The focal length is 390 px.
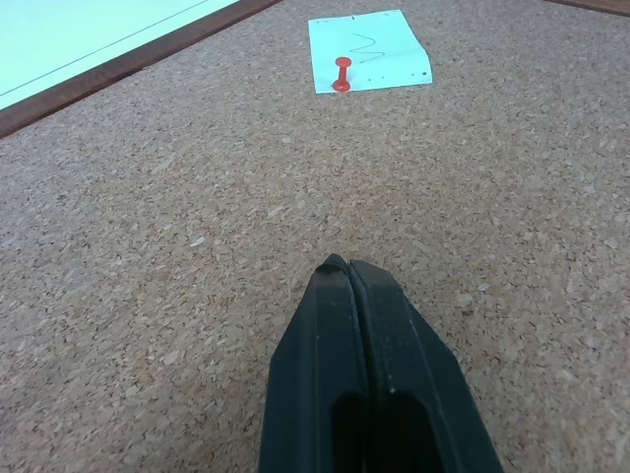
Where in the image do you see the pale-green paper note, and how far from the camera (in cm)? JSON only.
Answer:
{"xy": [370, 52], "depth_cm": 18.3}

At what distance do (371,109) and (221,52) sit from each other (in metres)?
0.090

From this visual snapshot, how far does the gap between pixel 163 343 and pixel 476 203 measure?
99mm

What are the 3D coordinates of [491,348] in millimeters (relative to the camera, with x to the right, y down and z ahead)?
(42, 26, 92)

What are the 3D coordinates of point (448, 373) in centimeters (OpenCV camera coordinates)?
(2.3, 2.3, 6.6)

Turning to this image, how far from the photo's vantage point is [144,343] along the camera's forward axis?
9.8 cm

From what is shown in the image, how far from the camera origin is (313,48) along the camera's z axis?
189 mm

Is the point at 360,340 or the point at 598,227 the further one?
the point at 598,227

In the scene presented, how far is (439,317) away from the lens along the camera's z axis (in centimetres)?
9.7

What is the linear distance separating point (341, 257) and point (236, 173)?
0.167ft

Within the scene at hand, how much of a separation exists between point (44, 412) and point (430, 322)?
94mm

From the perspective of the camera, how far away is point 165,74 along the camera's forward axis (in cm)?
18.2

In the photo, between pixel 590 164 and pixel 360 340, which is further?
pixel 590 164

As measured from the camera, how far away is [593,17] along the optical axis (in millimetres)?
193

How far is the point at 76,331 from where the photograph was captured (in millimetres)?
101

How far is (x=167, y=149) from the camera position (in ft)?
0.478

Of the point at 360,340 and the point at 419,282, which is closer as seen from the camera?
the point at 360,340

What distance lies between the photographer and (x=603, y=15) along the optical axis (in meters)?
0.194
